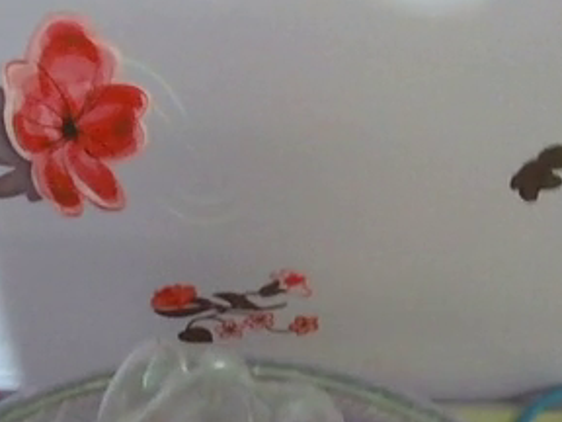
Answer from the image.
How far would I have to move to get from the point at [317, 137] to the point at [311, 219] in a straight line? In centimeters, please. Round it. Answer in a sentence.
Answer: The point at [311, 219] lies at a distance from the point at [317, 137] of about 6 cm.
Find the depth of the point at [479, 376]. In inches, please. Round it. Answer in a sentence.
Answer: The point at [479, 376] is at a depth of 23 in.
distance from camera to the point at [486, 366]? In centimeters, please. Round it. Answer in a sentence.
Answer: Along the camera's viewing axis, the point at [486, 366] is 58 cm out.
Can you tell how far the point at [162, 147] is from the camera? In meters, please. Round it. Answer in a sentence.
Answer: The point at [162, 147] has a depth from the camera of 0.41 m.
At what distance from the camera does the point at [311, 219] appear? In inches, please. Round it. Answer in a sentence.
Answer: Relative to the camera, the point at [311, 219] sits at a depth of 18 in.
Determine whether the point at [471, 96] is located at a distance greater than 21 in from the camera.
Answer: No
